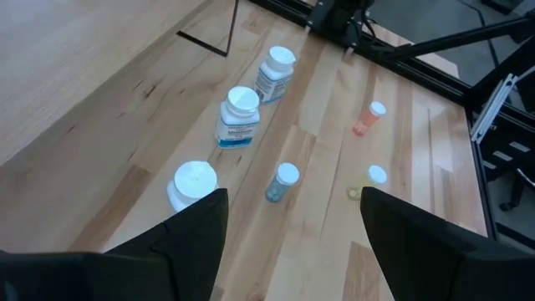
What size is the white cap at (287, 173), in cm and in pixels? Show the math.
True size ≈ 2.6 cm
Edges: (287, 163), (287, 185)
Size in the image = 185 - 163 = 22 px
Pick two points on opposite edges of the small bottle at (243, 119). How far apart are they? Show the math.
True size ≈ 5.0 cm
Edges: (220, 114), (258, 123)
Size in the image = √((258 - 220)² + (123 - 114)²) = 39 px
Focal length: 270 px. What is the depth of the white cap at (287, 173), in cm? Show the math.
Distance from the camera = focal length · true size / size in the image = 270 · 2.6 / 22 = 31.9 cm
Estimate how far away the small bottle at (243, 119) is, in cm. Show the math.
Distance from the camera = focal length · true size / size in the image = 270 · 5.0 / 39 = 34.6 cm
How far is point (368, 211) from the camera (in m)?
0.100
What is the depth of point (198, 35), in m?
0.500
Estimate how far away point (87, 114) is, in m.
0.349
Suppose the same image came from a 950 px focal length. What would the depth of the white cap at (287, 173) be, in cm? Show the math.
Distance from the camera = focal length · true size / size in the image = 950 · 2.6 / 22 = 112.3 cm
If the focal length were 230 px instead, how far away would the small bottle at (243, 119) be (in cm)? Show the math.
Distance from the camera = focal length · true size / size in the image = 230 · 5.0 / 39 = 29.5 cm
